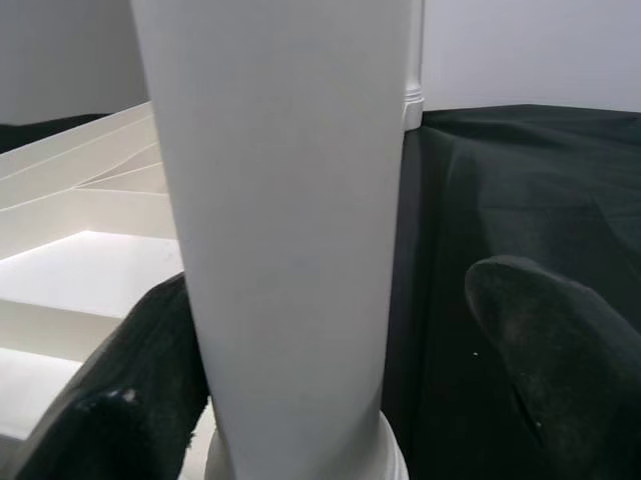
From the camera's point of view, is pixel (232, 344) or pixel (428, 249) farther away? Use a full sentence.
Measured from the camera, the farther of pixel (428, 249) and pixel (232, 344) is pixel (428, 249).
How far does pixel (382, 340) lie from the point of view of this shot? Use a full sentence.
Measured from the camera, pixel (382, 340) is 7.5 cm away.
depth of pixel (151, 347)
Use a full sentence.
Pixel (151, 347) sits 6.1 cm from the camera.
For the log: distance between pixel (278, 367) and pixel (382, 340)? Use a full sentence.
The 3D distance between pixel (278, 367) and pixel (382, 340) comes to 2.1 cm.
